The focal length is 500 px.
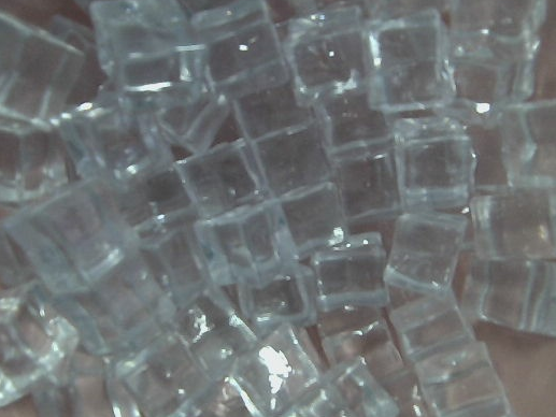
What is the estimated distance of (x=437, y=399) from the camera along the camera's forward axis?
163 millimetres

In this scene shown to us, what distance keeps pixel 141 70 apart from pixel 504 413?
0.154 metres

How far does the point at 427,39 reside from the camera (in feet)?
0.503

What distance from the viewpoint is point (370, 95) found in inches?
6.13

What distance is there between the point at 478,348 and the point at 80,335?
125mm

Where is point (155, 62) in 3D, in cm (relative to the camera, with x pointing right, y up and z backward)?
(-3.5, 4.2, -14.4)

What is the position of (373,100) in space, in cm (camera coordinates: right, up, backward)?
(3.0, 3.4, -15.6)

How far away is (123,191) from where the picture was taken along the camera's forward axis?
0.487ft

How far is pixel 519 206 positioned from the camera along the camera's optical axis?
0.163 meters

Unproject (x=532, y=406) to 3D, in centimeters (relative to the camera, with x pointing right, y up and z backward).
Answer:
(8.3, -6.5, -16.2)

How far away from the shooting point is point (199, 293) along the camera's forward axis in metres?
0.157

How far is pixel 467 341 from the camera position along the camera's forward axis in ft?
0.535

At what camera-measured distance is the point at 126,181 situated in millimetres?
148

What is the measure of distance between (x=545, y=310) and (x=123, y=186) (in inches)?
5.53

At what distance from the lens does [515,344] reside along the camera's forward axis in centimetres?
17.0
